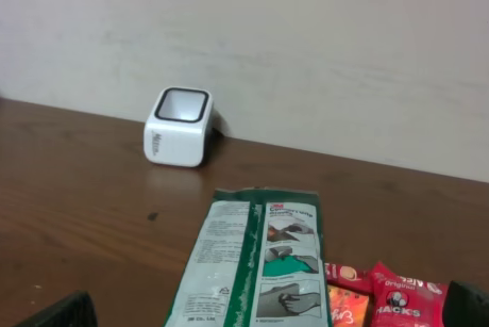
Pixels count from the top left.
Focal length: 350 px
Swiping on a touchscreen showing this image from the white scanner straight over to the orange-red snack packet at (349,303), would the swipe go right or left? right
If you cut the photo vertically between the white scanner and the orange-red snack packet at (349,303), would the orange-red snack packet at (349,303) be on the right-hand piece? yes
